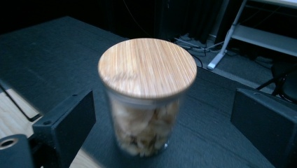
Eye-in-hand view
**Question:** Find which of the point at (251,71) and the point at (214,130) lies farther from the camera.
**Answer:** The point at (251,71) is more distant.

**Question:** For this image, determine the depth of the point at (187,133). Give it in cm.
**Answer:** Somewhere near 40.0 cm.

**Question:** depth of the point at (211,43)
Give it in cm.
**Answer:** I'd say 239.6 cm.

